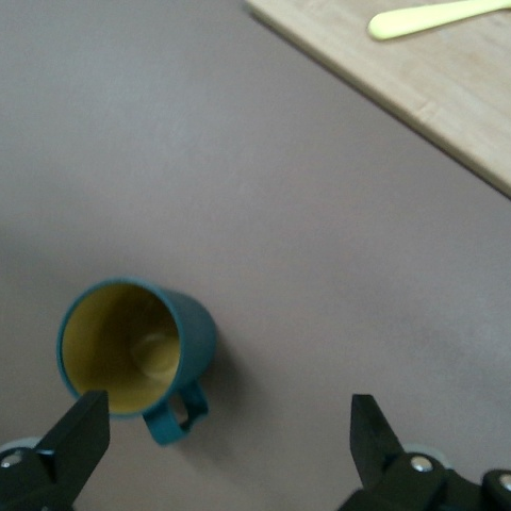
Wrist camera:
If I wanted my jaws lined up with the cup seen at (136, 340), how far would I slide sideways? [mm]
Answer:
left 89 mm
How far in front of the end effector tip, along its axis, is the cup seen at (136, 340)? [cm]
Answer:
about 17.4 cm
